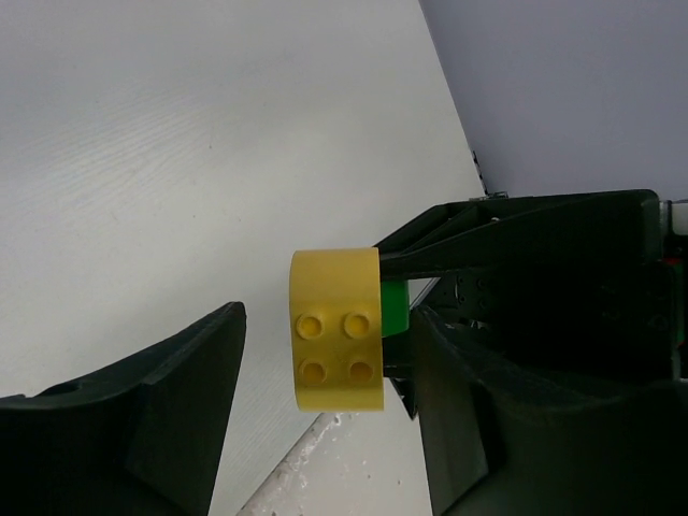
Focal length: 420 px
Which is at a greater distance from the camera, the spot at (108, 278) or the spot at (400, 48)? the spot at (400, 48)
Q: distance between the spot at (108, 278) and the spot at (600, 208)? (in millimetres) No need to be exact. ~313 mm
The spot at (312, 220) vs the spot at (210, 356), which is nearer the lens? the spot at (210, 356)
